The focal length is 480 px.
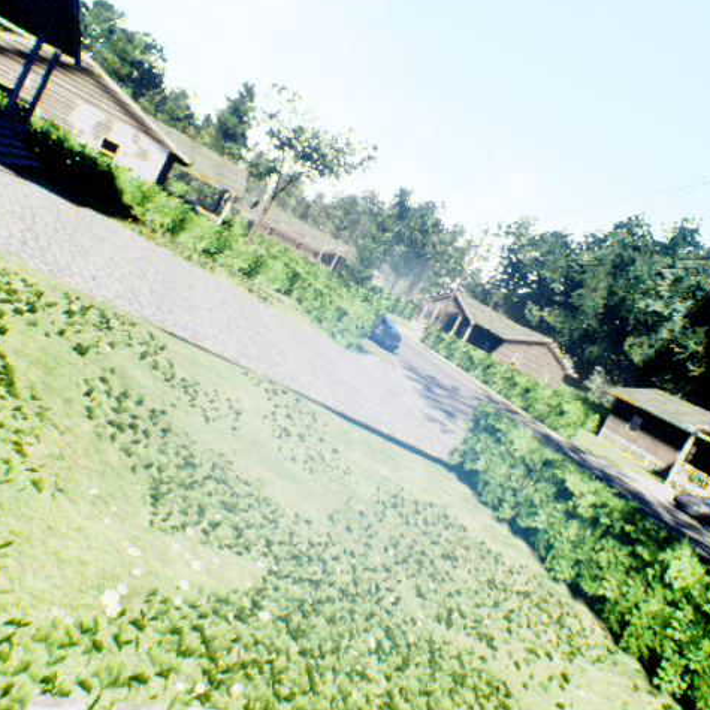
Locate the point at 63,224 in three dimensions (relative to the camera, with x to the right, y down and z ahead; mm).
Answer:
(-7102, -3238, 12109)

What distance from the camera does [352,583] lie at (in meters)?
5.12

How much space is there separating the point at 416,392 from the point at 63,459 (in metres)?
16.0

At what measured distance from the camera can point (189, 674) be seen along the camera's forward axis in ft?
10.3

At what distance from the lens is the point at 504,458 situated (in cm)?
1065

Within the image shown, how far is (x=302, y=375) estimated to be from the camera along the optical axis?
38.7ft

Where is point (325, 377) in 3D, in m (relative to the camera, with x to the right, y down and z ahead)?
(-0.77, 0.56, 13.15)

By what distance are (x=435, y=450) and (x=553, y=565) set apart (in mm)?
4318

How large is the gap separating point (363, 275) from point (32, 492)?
60273 millimetres

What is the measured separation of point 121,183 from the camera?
24.6 m

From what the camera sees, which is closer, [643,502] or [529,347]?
[643,502]

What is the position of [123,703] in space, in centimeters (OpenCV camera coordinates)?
(-59, 90, 137)

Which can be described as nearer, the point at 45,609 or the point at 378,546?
the point at 45,609

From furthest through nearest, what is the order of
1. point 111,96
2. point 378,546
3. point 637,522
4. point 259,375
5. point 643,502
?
point 111,96, point 643,502, point 259,375, point 637,522, point 378,546

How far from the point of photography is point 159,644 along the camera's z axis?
314 centimetres

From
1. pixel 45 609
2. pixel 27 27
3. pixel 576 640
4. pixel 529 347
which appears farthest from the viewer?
pixel 529 347

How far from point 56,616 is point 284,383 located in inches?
288

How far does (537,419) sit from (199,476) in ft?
97.3

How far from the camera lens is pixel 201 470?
544 centimetres

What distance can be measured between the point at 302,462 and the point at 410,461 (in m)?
4.37

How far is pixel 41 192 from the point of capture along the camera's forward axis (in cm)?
1440

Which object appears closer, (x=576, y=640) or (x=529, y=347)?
(x=576, y=640)

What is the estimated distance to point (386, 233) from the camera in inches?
2501
